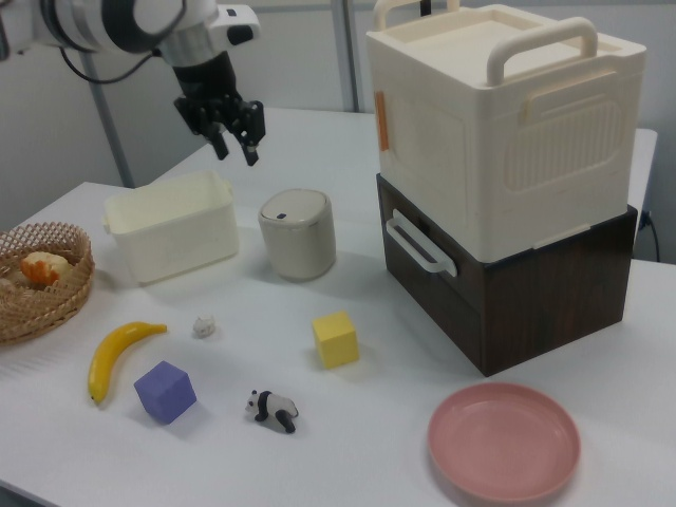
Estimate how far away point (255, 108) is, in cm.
86.0
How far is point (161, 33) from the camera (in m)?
0.716
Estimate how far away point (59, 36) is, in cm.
72.8
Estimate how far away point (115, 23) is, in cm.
67.6
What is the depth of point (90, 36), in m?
0.699
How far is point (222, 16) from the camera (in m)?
0.803
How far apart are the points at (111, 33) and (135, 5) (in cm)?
3.9
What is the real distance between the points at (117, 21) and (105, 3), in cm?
2.0
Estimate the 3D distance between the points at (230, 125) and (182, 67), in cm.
9.9
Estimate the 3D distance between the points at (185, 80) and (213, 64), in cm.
4.4
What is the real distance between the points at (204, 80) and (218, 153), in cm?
15.0
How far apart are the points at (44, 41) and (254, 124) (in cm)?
26.8
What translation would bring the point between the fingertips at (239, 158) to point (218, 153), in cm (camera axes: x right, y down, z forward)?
-3.1, -0.7, -0.3
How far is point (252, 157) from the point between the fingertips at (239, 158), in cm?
3.9
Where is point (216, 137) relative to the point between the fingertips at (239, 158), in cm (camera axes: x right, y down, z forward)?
-3.2, -2.9, -1.3
